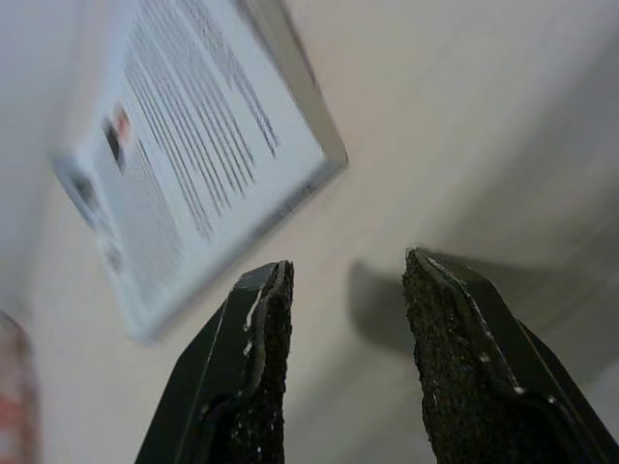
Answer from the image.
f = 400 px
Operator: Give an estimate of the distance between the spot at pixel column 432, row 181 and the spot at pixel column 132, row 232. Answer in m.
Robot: Roughly 0.199 m in a straight line.
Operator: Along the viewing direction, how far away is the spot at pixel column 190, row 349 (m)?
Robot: 0.069 m or so.
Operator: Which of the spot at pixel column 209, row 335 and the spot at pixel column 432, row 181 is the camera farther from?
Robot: I think the spot at pixel column 432, row 181.
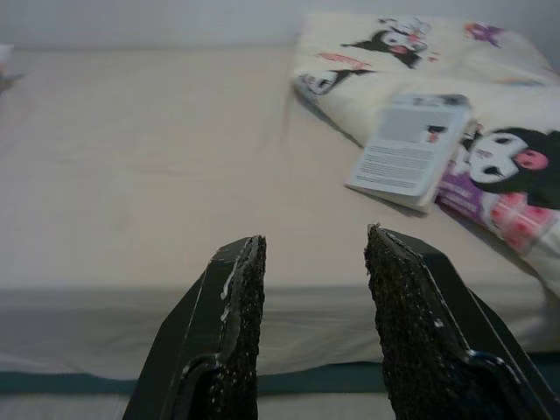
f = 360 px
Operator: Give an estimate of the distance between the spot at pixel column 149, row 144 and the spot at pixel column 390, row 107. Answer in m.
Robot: Roughly 0.506 m in a straight line.
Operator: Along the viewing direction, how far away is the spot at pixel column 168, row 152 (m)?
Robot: 0.748 m or so.
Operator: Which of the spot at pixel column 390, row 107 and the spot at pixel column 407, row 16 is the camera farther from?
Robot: I think the spot at pixel column 407, row 16.
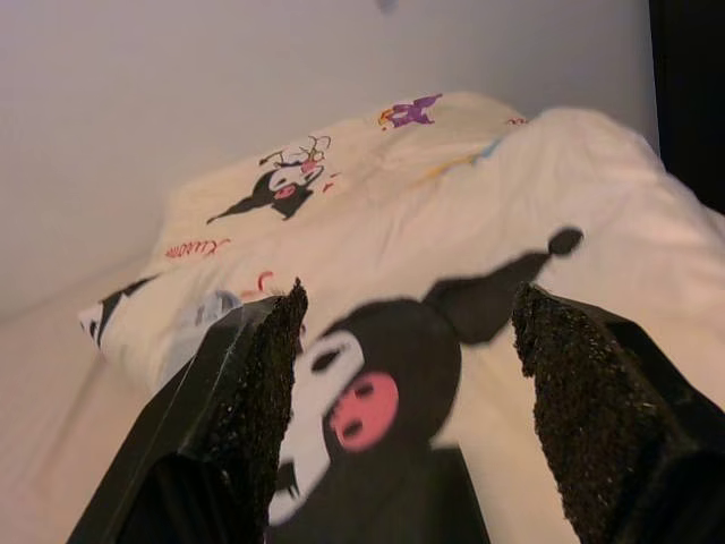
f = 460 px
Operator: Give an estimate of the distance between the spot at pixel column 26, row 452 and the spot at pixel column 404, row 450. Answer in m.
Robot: Roughly 0.533 m in a straight line.
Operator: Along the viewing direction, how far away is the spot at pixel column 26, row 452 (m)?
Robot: 0.526 m or so.
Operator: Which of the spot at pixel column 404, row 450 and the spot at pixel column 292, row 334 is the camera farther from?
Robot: I think the spot at pixel column 404, row 450.
